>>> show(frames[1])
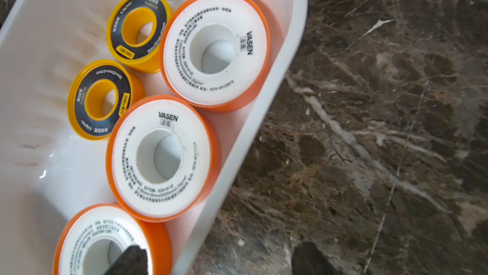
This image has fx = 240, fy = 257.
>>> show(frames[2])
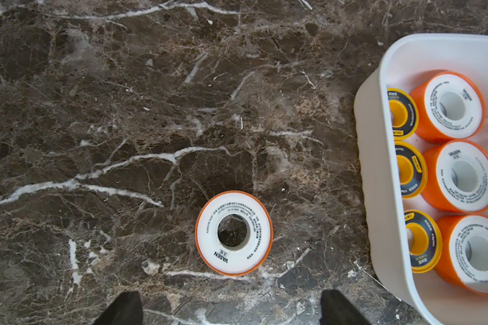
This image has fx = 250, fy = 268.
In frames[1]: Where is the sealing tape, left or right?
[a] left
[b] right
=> a
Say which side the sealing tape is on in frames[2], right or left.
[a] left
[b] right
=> b
